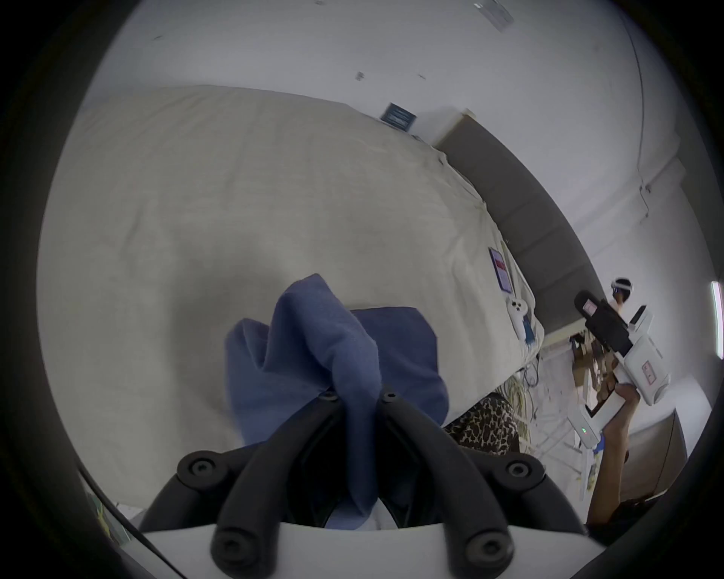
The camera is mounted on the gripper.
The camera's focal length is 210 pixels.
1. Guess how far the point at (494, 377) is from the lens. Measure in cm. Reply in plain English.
The point at (494, 377) sits 41.6 cm from the camera.
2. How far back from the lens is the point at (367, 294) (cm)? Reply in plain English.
In this image, the depth of the point at (367, 294) is roughly 33.4 cm.
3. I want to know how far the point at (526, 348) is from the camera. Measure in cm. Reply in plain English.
Relative to the camera, the point at (526, 348) sits at a depth of 53.5 cm.
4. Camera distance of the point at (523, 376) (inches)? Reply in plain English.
The estimated depth of the point at (523, 376) from the camera is 52.9 in.
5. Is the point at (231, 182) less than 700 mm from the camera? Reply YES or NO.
YES.
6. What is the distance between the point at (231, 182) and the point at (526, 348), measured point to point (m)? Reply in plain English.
The point at (526, 348) lies at a distance from the point at (231, 182) of about 0.866 m.
